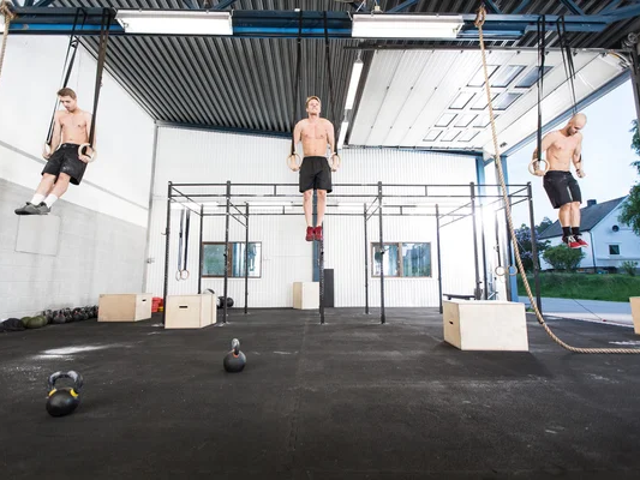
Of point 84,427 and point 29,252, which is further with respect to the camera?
point 29,252

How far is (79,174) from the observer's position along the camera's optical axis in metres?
3.24

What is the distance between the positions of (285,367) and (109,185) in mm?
7404

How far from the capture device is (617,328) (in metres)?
4.84

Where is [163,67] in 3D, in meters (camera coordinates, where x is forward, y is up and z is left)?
(6.82, 3.91, 3.54)

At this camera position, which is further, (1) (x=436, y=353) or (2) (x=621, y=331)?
(2) (x=621, y=331)

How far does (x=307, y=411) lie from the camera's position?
1.60 metres

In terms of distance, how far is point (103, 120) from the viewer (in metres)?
7.21

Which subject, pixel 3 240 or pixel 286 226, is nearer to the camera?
pixel 3 240

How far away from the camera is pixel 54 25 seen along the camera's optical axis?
11.8ft

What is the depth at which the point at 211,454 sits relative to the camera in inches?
46.9

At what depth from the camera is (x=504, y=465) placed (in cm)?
112

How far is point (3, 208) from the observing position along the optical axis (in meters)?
4.88

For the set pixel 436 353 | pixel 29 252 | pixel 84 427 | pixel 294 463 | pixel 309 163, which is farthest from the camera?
pixel 29 252

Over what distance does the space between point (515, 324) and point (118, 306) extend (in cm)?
684

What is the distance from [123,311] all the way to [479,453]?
6769mm

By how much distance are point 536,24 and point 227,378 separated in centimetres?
516

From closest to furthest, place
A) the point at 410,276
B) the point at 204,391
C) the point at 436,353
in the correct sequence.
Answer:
the point at 204,391, the point at 436,353, the point at 410,276

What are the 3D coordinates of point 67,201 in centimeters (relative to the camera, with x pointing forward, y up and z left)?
(623, 81, 523)

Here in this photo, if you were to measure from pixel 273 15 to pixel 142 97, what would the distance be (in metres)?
6.41

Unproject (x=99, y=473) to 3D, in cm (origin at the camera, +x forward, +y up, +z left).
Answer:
(108, -84, 79)

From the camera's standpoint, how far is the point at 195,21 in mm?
3370

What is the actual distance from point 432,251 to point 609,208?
20.0 meters
